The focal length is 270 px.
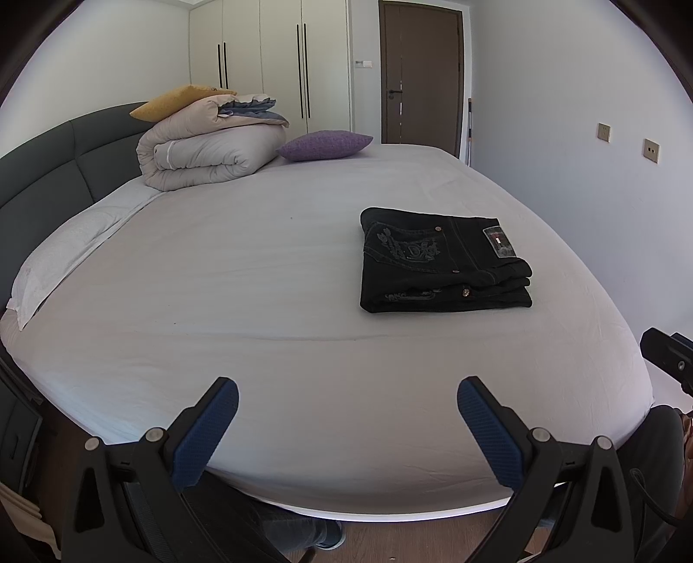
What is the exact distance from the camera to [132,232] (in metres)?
0.708

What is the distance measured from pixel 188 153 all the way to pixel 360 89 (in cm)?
287.3

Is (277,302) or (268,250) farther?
(268,250)

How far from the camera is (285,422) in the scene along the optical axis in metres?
0.223

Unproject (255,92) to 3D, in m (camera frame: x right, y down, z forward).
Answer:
(-1.121, -2.456, 2.323)

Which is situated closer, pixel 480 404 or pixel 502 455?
pixel 502 455

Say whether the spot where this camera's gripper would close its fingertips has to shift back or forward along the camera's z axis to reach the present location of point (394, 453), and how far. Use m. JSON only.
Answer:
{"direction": "forward", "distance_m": 0.062}

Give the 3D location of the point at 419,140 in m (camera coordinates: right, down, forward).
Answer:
(1.005, -2.273, 3.255)

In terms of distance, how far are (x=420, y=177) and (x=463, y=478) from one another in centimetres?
87.0

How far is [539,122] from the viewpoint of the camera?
129.0 centimetres

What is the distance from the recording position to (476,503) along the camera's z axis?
154 mm

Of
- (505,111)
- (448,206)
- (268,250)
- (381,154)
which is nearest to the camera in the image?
(268,250)

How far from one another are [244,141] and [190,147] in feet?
0.930

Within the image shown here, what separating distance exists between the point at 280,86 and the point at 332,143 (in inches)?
89.49

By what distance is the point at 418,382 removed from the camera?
246 millimetres

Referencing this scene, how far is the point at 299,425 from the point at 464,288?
23.7cm

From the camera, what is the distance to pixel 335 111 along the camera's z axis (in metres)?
2.619

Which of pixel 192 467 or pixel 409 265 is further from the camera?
pixel 409 265

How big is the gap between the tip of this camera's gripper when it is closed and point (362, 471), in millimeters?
117

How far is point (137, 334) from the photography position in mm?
325

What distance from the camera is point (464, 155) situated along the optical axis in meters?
3.179

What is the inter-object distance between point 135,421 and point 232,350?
0.160m

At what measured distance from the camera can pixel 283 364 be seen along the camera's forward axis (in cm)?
27.7

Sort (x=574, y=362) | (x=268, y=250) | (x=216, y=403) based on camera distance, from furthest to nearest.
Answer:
(x=268, y=250) → (x=574, y=362) → (x=216, y=403)

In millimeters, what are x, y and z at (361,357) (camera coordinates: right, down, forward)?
(12, 62, 277)

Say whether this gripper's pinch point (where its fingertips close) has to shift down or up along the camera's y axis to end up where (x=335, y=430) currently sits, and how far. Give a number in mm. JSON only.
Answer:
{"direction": "down", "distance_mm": 81}

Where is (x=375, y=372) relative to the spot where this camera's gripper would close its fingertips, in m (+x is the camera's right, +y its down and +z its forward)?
(0.026, 0.039, 0.130)
